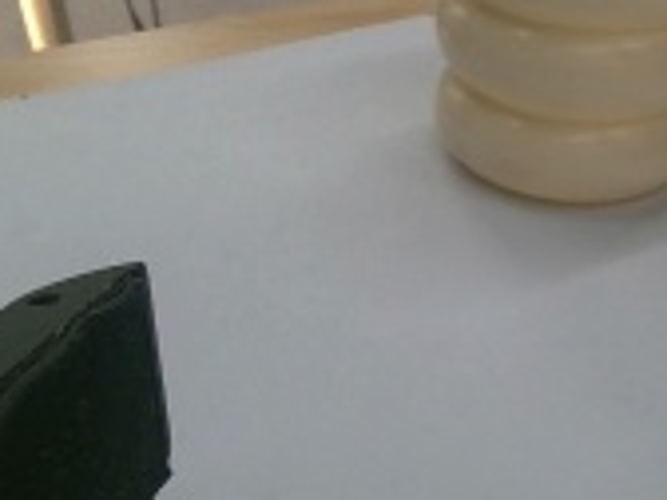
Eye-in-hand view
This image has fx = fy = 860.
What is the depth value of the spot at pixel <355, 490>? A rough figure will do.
21 cm

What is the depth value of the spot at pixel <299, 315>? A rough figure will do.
26 cm

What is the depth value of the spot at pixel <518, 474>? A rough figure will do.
21 cm

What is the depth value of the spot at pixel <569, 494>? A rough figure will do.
20 cm

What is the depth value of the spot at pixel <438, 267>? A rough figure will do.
28 cm

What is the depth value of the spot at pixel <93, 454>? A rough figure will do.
8 cm

